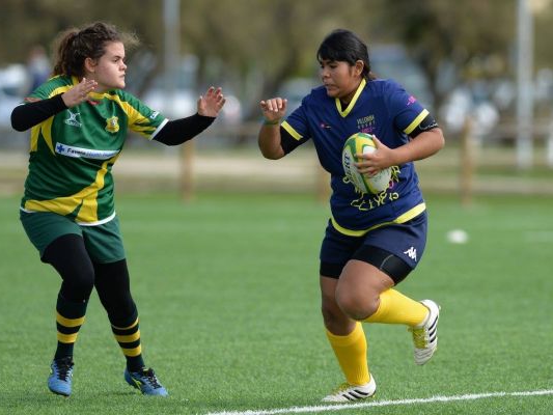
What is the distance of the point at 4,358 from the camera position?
15.1 m

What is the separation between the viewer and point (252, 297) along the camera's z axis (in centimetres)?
2080

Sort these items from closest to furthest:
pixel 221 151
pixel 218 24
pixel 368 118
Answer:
1. pixel 368 118
2. pixel 221 151
3. pixel 218 24

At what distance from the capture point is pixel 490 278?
23181 millimetres

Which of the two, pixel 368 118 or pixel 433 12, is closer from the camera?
pixel 368 118

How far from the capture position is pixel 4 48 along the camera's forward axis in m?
75.3

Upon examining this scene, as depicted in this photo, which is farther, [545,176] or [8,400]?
[545,176]

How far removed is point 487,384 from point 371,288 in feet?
5.85

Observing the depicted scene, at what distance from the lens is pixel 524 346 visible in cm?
1612

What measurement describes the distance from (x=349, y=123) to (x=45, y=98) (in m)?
1.51

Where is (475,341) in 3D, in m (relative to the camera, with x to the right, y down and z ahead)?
(1.32, 0.89, 16.50)

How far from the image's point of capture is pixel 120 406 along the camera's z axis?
12.3 metres

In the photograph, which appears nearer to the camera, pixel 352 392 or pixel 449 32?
pixel 352 392

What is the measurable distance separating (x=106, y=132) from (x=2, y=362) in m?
2.67

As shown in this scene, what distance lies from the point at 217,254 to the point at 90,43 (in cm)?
1442

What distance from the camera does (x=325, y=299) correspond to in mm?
12616

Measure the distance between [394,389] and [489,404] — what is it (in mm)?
1072

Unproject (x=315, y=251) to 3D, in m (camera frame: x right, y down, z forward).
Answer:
(0.44, 0.49, 27.61)

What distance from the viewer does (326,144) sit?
12421 mm

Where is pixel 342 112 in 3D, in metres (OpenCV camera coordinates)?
(0.33, -0.47, 12.34)

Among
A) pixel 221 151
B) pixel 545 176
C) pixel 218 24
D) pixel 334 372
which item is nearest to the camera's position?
pixel 334 372

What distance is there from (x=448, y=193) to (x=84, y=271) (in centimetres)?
3255

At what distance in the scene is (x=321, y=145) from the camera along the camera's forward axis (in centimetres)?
1248
